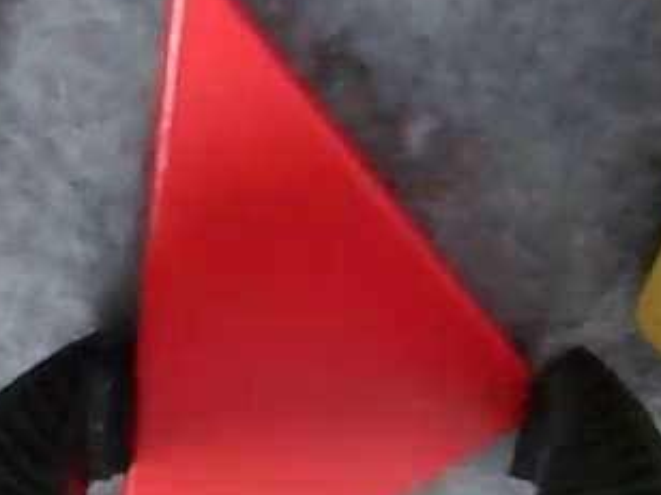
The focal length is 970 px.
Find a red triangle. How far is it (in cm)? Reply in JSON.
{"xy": [322, 367], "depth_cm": 11.3}
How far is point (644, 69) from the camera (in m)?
0.105
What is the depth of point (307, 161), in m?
0.100
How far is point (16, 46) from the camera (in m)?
0.106
